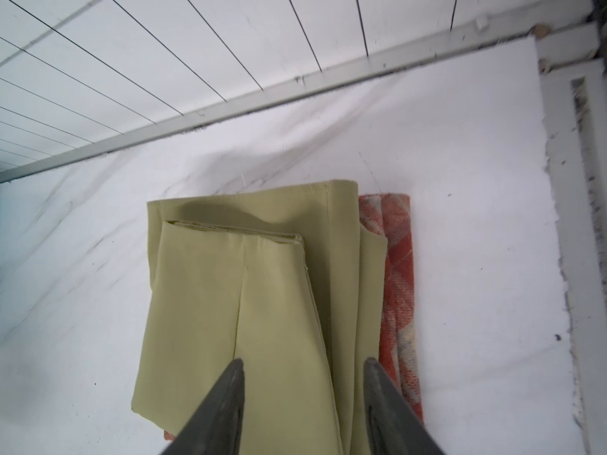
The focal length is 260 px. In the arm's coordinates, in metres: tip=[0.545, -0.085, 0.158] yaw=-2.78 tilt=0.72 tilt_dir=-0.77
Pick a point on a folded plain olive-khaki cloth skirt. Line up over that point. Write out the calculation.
Folded plain olive-khaki cloth skirt: pixel (243, 294)
Spot straight below the gripper: (341, 335)
Gap right in the image ~ -0.074 m
Gap up in the image ~ 0.020 m
Image right, in the arm's axes = (cos(yaw), sin(yaw)) = (cos(-2.78), sin(-2.78)) = (-0.935, -0.354)
Image up, in the arm's axes = (-sin(yaw), cos(yaw)) = (0.354, -0.935)
Move = gap right * image right + gap up * image up = -0.074 * (-0.935, -0.354) + 0.020 * (0.354, -0.935) = (0.076, 0.007) m
Target = tip + move = (0.545, -0.085) + (0.076, 0.007) = (0.621, -0.078) m
Distance to move = sqrt(0.076**2 + 0.007**2) = 0.076 m
Lined up already (within 0.02 m)? 0.076 >= 0.02, so no
